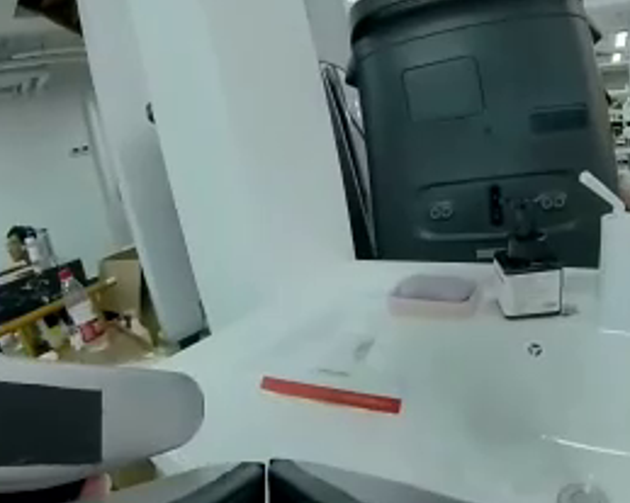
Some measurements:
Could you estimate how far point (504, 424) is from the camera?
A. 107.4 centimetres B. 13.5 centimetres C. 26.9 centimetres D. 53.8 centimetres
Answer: C
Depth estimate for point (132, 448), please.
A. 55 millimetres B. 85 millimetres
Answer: B
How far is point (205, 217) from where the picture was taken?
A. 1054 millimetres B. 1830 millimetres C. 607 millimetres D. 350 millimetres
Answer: C
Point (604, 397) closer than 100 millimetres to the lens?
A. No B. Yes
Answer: A
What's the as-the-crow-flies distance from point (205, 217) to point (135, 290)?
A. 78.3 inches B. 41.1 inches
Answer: B
